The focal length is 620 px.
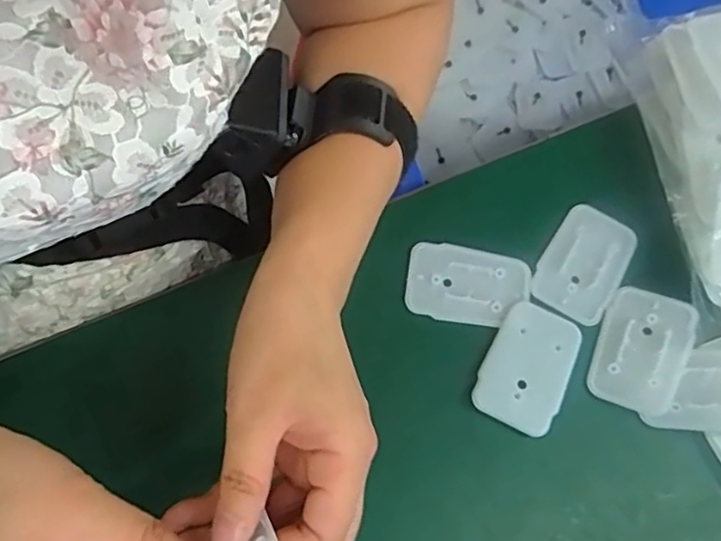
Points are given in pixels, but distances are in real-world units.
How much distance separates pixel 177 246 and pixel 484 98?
17.07 inches

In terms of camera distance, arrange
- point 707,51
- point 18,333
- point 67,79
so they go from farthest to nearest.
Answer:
point 707,51, point 18,333, point 67,79

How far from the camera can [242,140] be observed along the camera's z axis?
11.18 inches

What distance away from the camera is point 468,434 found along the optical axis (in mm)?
332

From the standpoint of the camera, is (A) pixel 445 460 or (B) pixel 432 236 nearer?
(A) pixel 445 460

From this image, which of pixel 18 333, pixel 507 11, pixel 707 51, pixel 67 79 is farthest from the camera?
pixel 507 11

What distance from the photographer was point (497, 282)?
0.365 m

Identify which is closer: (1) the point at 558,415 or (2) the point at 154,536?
(2) the point at 154,536

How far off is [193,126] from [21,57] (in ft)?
0.196

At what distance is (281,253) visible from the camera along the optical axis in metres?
0.251

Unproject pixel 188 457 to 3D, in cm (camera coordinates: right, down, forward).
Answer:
(-8.9, 9.6, 30.2)

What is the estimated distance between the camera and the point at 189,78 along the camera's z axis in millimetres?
218

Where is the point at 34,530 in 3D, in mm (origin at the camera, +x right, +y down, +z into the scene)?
(-114, 91, 196)

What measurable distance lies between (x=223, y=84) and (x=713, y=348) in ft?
0.949

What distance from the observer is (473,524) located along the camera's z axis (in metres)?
0.315

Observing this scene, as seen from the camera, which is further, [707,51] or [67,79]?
[707,51]

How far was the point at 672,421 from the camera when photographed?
34.1cm

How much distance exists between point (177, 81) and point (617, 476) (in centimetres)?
28.8

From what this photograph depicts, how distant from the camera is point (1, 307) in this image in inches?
12.44

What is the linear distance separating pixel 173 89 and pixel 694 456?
315 mm

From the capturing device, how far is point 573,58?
2.354 ft

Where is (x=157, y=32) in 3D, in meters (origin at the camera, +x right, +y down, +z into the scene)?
(-0.067, -0.077, 0.204)

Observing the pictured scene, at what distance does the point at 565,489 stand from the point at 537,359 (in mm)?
70
